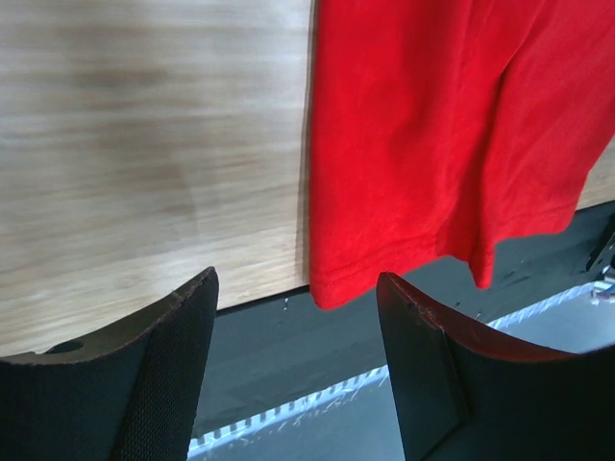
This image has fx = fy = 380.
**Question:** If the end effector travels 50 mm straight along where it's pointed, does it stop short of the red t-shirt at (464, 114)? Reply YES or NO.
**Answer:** YES

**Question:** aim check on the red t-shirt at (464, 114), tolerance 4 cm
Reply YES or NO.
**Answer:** NO

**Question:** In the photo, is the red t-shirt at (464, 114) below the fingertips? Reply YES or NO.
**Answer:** NO

